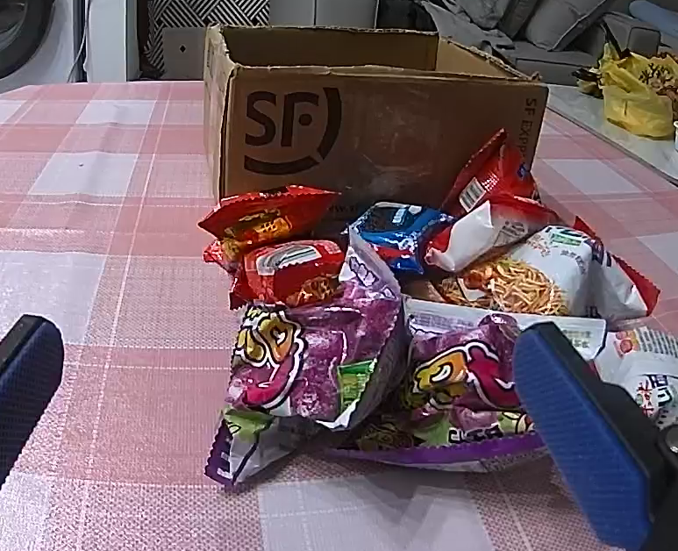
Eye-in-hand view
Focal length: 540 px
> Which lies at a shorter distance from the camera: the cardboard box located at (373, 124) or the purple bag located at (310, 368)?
I'd say the purple bag.
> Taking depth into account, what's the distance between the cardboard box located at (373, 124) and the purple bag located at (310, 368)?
roughly 21.4 cm
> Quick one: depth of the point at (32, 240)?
Roughly 37.4 cm from the viewpoint.
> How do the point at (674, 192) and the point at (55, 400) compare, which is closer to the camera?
Looks like the point at (55, 400).
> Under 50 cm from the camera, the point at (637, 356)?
yes
